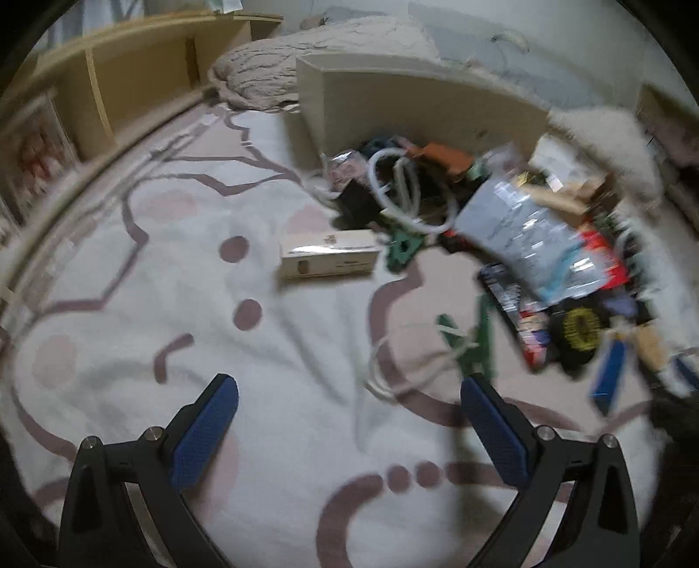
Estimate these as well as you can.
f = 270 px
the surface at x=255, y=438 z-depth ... 3.7 in
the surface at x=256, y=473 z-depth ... 3.3 in
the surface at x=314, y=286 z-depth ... 5.9 in
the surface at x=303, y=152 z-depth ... 10.4 in
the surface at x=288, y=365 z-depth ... 4.8 in
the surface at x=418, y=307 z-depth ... 6.0 in
